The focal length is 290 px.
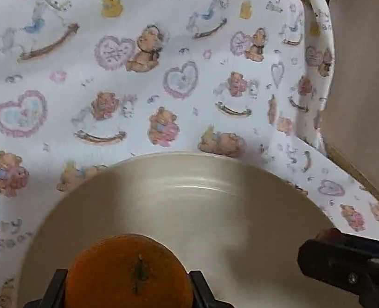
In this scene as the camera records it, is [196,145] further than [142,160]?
Yes

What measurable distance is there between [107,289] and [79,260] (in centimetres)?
1.7

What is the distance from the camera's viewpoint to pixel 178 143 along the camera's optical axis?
0.255 metres

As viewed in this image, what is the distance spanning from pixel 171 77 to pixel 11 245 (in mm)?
174

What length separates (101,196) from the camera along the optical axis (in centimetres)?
16.1

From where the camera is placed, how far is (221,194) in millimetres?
196

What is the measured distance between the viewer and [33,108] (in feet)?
0.539

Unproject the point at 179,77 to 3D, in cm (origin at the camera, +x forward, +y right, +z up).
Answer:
(23.5, -0.7, 6.4)

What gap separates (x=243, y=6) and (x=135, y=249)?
22.7 centimetres

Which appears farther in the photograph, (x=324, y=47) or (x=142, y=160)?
(x=324, y=47)

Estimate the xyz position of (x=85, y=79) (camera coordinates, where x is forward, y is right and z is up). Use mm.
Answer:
(178, -67, 52)

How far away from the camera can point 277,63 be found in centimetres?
30.4

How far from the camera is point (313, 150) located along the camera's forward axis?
1.113ft

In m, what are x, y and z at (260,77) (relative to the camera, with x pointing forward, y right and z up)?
(0.284, 0.076, 0.079)

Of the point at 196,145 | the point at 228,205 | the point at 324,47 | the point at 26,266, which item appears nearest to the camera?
the point at 26,266

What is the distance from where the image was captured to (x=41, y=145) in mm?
181

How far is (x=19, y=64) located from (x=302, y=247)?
0.613 ft

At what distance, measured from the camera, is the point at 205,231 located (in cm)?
17.5

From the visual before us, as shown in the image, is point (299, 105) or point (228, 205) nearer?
point (228, 205)

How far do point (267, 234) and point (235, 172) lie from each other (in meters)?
0.049

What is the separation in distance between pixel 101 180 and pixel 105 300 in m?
0.093

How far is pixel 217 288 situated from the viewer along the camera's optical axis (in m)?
0.148

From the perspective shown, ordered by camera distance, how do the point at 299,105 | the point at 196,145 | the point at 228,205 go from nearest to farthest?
the point at 228,205
the point at 196,145
the point at 299,105
